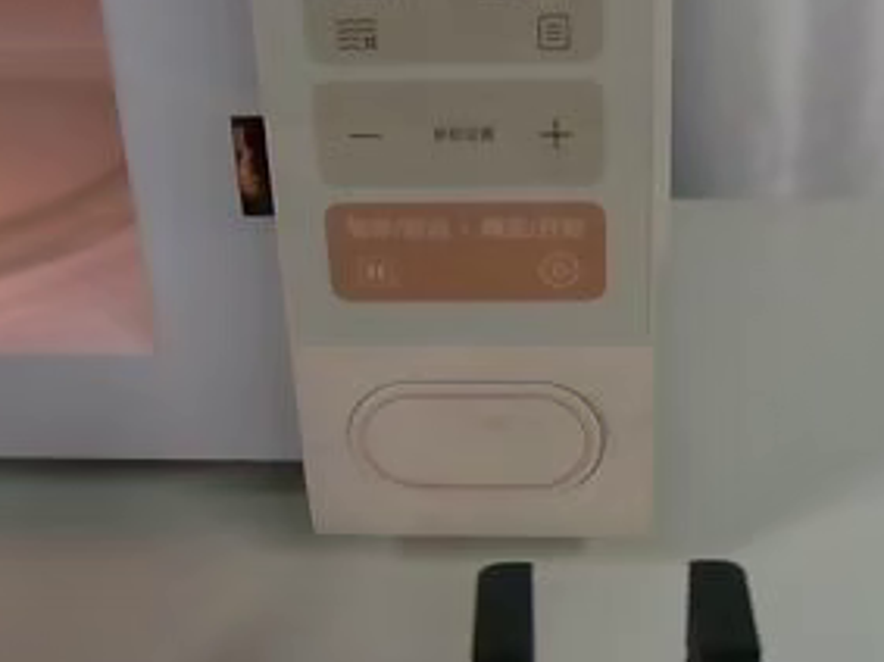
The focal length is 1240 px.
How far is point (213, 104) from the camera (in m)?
0.26
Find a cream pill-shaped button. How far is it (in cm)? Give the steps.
Position in the image: (485, 435)
Edge pixels: (351, 435), (601, 435)
Size in pixels = 601 - 351 = 250 px
Actual size ≈ 5.6 cm
Depth = focal length × actual size / size in pixels = 1240 × 5.6 / 250 = 27.8 cm
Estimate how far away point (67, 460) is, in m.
0.34
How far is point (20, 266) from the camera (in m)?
0.35
